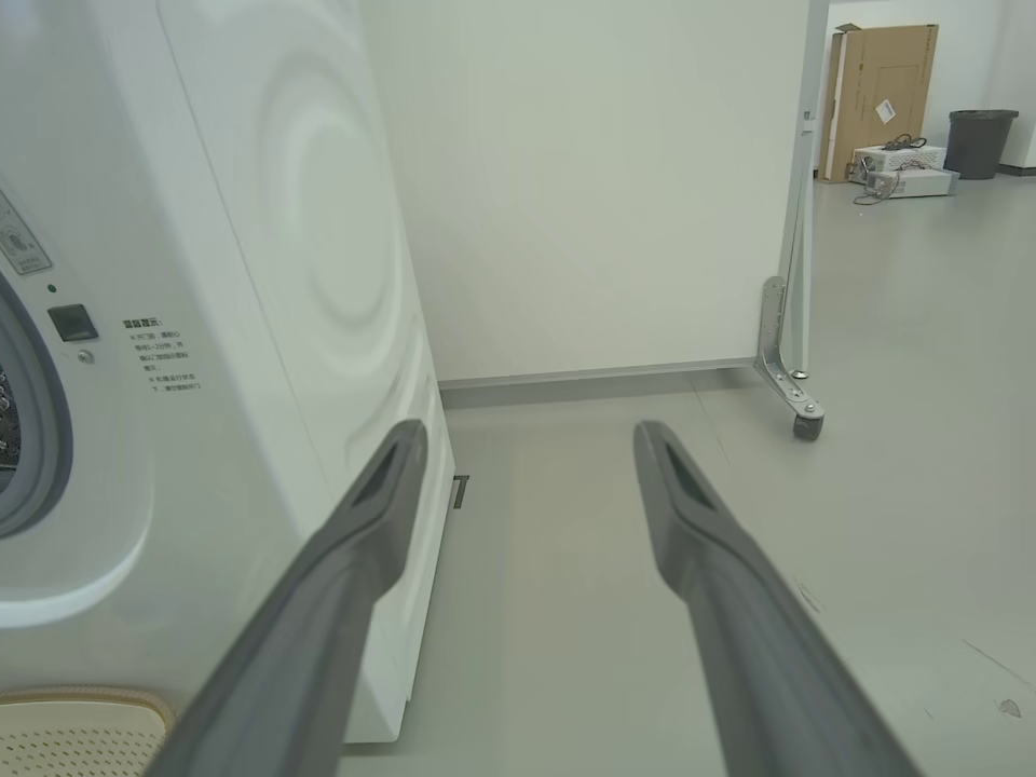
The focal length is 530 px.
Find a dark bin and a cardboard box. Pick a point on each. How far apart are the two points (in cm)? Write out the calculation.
Dark bin: at (979, 140), depth ≈ 260.5 cm
Cardboard box: at (881, 91), depth ≈ 272.3 cm
Gap in the image plane ≈ 55.1 cm
Depth gap = 272.3 − 260.5 = 11.8 cm
Total distance = √(gap in the image plane² + depth gap²) = √(55.1² + 11.8²) = 56.3 cm
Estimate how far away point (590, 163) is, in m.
0.83
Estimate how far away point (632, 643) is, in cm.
59.9
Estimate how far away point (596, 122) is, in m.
0.81
